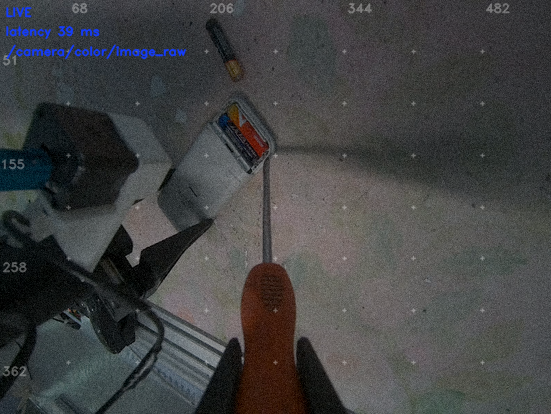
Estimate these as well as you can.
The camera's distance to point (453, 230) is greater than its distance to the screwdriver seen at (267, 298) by 7.5 centimeters.
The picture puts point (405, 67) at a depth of 15.1 centimeters.
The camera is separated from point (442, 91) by 14.7 centimeters.
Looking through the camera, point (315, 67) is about 16.9 centimeters away.
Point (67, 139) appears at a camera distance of 8.6 centimeters.
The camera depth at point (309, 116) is 17.7 centimeters.
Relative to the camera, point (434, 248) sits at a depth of 16.7 centimeters.
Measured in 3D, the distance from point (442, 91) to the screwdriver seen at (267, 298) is 15.4 centimeters.
